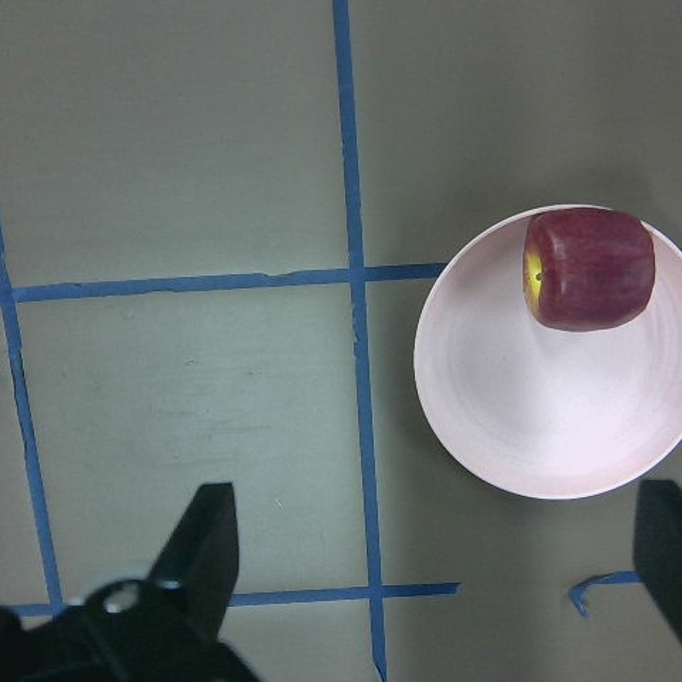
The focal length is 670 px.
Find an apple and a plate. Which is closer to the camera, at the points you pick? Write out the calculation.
Apple: at (588, 256), depth ≈ 37.7 cm
Plate: at (556, 415), depth ≈ 46.8 cm
Comparison: 37.7 < 46.8
Closer: apple
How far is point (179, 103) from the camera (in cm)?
42.9
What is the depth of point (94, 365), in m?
0.462
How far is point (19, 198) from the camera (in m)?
0.440
